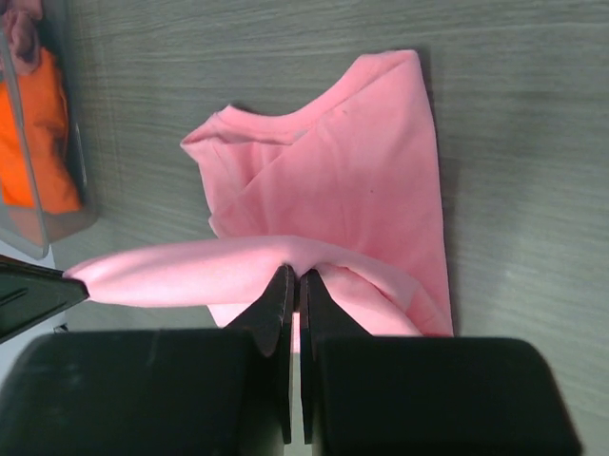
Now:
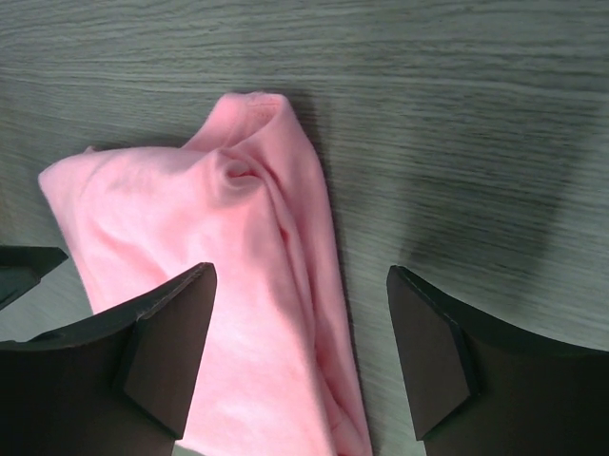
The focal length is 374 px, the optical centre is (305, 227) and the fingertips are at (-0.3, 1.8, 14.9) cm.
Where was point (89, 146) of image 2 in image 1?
[229, 104]
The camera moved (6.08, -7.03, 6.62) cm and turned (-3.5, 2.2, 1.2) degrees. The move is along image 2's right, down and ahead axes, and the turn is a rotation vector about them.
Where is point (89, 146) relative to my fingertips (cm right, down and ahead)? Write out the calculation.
Match in image 1: (229, 104)
Lens distortion: small
With the camera's turn undone = (229, 104) rotated by (3.5, -2.2, -1.2) degrees = (209, 79)
Parallax in x = 209 - 89 = 120 px
Pixels from centre = 209 - 305 = -96 px
Depth = (focal length * move right - pixels from centre * move ahead) / parallax = (374 * 6.08 - (-96) * 6.62) / 120 = (2273.92 - (-635.52)) / 120 = 2909.44 / 120 = 24.2 cm
Right of the camera ~ -14.2 cm
Down from the camera ~ -5.3 cm
From the fingertips = (right, down, depth) - fingertips = (-14.2, -5.3, 24.2) - (-0.3, 1.8, 14.9) = (-13.9, -7.1, 9.3) cm
Between the fingers? no
